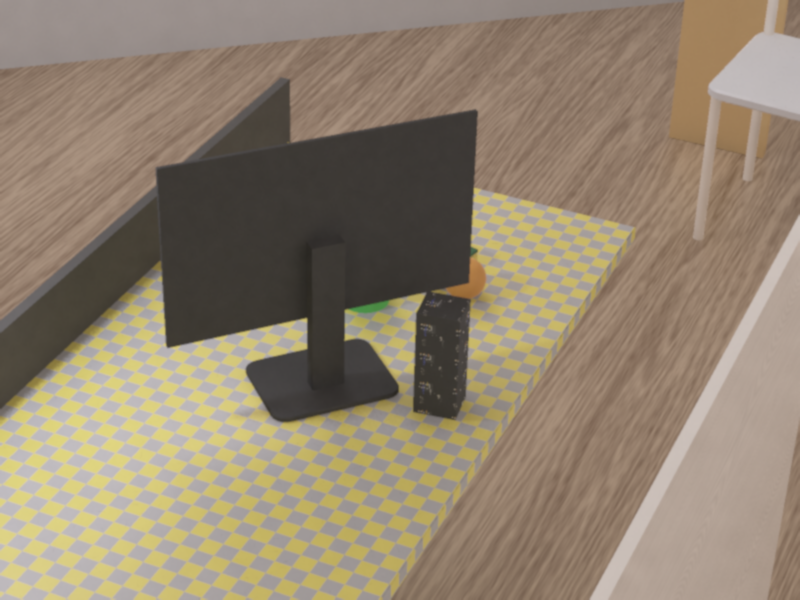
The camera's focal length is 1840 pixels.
A string stretched from the monitor seen at (316, 248) to the box seen at (441, 355) would measure 0.26 m.
Looking at pixel (548, 237) and the monitor seen at (316, 248), the one further back is pixel (548, 237).
By my estimate, the box seen at (441, 355) is 2.87 m from the camera.
The z-distance from the camera to pixel (291, 360) is 3.05 m.
Between pixel (548, 237) and pixel (365, 296), the distance is 0.57 m.
